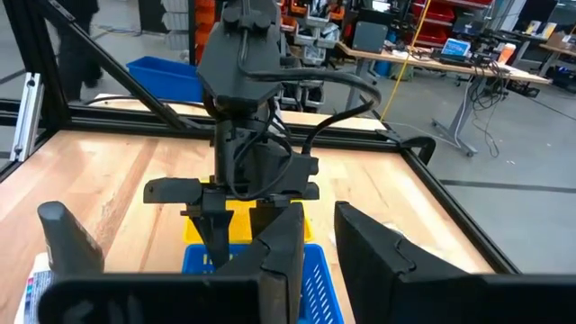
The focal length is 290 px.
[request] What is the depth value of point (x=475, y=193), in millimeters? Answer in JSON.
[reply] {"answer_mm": 2213}
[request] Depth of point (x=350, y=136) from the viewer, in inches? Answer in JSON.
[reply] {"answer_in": 27.5}
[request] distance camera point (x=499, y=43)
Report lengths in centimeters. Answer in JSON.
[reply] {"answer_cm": 266.0}
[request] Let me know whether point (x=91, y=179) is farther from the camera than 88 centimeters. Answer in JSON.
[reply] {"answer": false}
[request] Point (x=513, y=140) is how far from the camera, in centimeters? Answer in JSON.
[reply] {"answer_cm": 321.1}
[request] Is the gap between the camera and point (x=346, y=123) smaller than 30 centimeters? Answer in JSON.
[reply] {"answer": false}
